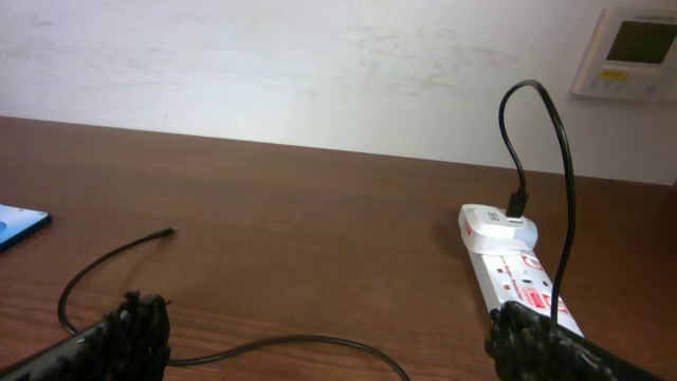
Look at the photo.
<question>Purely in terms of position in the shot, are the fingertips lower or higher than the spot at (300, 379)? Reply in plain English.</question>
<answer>In the shot, the fingertips appear higher than the spot at (300, 379).</answer>
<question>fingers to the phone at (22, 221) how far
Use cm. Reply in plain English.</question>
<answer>The phone at (22, 221) sits 43.9 centimetres from the gripper's fingertips.</answer>
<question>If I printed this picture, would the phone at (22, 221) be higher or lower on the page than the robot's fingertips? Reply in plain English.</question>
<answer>In the picture, the phone at (22, 221) appears higher than the robot's fingertips.</answer>
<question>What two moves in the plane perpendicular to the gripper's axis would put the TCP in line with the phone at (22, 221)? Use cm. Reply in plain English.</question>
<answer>The in-plane displacement from the gripper axis to the phone at (22, 221) amounts to 34.3 centimetres left and 11.5 centimetres down.</answer>
